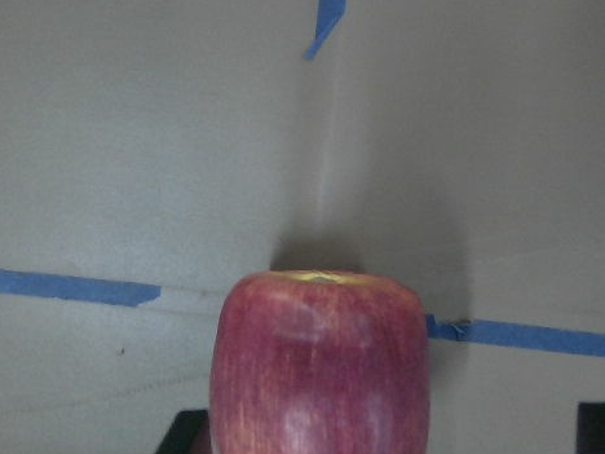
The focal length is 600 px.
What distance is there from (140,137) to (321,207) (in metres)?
0.07

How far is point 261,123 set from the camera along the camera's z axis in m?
0.23

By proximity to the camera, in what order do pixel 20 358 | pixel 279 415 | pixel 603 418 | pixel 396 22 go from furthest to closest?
pixel 20 358 > pixel 396 22 > pixel 279 415 > pixel 603 418

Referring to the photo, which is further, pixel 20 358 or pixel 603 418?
pixel 20 358

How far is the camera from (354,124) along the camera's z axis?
229 millimetres

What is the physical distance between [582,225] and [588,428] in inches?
4.50

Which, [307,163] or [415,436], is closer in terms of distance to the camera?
[415,436]

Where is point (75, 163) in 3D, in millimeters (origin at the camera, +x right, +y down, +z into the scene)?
(-88, -25, 241)

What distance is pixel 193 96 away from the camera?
23.2 centimetres

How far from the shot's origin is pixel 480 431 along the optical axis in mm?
248

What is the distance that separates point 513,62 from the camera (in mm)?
220

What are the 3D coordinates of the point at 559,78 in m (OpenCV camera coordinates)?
(0.097, -0.056, 0.220)

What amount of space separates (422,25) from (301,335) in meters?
0.12

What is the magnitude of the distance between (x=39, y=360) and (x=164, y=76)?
127 mm

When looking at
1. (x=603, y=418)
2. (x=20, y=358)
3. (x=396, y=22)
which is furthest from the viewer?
(x=20, y=358)

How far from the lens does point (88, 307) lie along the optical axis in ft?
0.82

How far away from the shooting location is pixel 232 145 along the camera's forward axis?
0.23 meters

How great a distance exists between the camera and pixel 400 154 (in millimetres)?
230

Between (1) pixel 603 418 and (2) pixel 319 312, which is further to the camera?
(2) pixel 319 312

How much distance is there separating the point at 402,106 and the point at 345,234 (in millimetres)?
54

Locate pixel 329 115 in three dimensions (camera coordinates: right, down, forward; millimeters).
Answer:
(10, -43, 229)

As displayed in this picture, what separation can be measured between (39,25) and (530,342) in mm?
228

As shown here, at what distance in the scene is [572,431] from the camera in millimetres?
245
